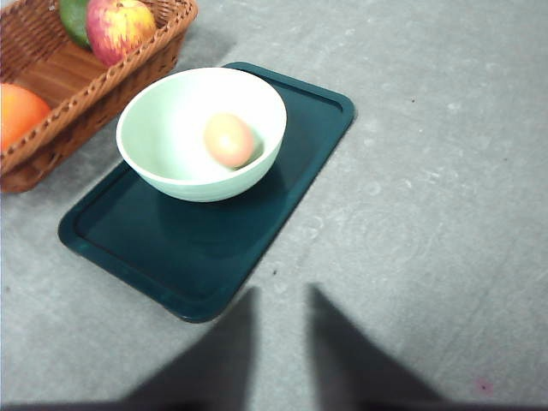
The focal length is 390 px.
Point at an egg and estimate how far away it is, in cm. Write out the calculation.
Position in the image: (227, 136)
Edges: (204, 140), (253, 140)
Apparent span = 253 − 204 = 49 px
True span ≈ 4.4 cm
Distance from the camera = focal length × true span ÷ apparent span = 390 × 4.4 ÷ 49 = 35.0 cm
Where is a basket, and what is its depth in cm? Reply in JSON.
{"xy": [86, 92], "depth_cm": 34.0}
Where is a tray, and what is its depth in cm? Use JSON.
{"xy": [187, 253], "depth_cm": 30.6}
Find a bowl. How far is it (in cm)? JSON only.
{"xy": [163, 123], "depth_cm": 34.3}
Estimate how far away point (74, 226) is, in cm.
32.1
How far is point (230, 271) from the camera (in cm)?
29.6
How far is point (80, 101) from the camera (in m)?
0.334
